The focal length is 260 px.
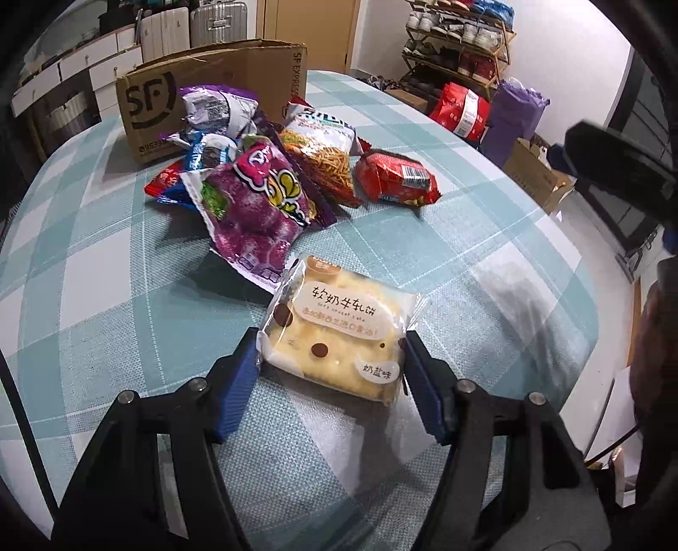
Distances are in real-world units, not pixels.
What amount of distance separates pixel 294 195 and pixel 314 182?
3.9cm

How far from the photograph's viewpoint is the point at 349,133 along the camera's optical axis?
19.1cm

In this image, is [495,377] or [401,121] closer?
[495,377]

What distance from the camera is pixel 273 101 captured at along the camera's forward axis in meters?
0.23

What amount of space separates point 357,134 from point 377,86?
1.82m

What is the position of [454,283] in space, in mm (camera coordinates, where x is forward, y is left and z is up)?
(173, -87, -11)

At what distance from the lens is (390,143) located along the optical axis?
0.29 metres

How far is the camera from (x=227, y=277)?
0.15 m

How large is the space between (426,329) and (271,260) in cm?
10.0

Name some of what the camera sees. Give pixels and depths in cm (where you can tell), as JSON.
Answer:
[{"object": "clear-wrapped yellow nougat cake packet", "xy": [339, 335]}, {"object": "purple grape candy bag", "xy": [254, 208], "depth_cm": 13.4}, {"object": "open SF cardboard box", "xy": [243, 69], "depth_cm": 19.1}, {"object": "purple-white bag", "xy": [218, 110], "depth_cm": 17.4}, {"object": "noodle-snack bag", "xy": [322, 157], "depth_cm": 17.7}, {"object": "red packet", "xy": [396, 178], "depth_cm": 20.2}]

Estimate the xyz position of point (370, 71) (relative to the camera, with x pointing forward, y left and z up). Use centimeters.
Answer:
(195.0, -36.0, 185.4)

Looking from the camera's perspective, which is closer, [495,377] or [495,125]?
[495,377]

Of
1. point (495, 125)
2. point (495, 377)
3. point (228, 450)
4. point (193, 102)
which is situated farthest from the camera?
point (495, 125)

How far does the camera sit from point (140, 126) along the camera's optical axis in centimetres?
17.5

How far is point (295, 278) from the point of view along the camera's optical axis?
0.452 feet

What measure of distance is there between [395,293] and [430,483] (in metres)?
0.11

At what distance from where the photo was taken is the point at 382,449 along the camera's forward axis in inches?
4.08

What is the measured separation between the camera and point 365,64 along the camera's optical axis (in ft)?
6.42
